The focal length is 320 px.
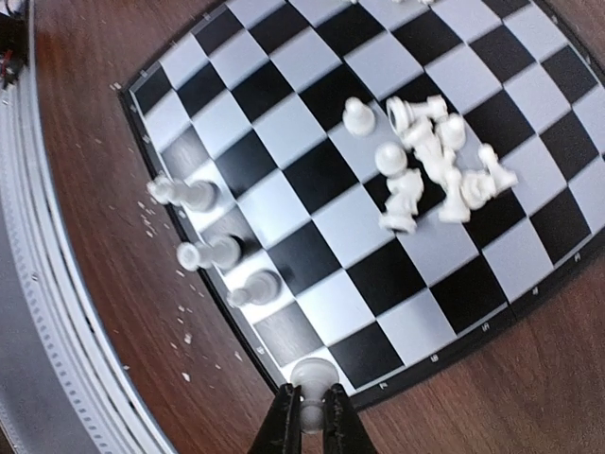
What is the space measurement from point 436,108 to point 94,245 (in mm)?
276

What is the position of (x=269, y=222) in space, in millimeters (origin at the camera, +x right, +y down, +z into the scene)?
(-20, -1, 174)

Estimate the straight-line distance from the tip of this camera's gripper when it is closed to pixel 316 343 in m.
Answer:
0.08

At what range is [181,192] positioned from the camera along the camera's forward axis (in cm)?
15.8

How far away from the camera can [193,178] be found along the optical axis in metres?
0.19

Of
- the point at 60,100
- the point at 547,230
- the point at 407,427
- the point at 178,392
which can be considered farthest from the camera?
the point at 60,100

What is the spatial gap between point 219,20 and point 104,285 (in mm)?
228

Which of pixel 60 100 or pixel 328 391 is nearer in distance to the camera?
pixel 328 391

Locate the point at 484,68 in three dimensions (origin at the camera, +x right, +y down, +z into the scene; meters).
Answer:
(0.096, -0.085, 0.142)

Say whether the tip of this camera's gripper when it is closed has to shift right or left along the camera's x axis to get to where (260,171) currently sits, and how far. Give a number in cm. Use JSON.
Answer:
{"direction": "left", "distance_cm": 2.8}

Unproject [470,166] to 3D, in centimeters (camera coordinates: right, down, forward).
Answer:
(8.2, -2.9, 14.6)

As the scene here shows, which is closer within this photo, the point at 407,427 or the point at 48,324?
the point at 407,427

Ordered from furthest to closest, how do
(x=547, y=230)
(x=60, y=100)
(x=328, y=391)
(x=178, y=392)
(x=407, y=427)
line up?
(x=60, y=100) → (x=178, y=392) → (x=407, y=427) → (x=547, y=230) → (x=328, y=391)

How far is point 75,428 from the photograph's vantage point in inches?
10.14

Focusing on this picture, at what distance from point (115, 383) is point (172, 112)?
0.24 metres

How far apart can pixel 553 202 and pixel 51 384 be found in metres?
0.50

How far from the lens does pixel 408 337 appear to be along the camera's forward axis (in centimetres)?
15.5

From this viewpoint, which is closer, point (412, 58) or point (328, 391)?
point (328, 391)

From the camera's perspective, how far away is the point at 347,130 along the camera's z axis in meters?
0.16

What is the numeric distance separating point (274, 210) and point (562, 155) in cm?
16.3

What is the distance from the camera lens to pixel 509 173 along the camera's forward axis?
0.429ft

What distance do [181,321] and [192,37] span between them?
202 mm

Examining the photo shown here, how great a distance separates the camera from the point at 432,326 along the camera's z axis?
0.499ft

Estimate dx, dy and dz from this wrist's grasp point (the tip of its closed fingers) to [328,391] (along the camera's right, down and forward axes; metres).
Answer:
(0.005, -0.006, -0.007)

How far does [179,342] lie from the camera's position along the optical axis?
0.697ft

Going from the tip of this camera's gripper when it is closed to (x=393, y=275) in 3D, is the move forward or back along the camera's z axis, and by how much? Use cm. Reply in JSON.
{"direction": "forward", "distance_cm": 6.5}

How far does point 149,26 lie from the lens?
224mm
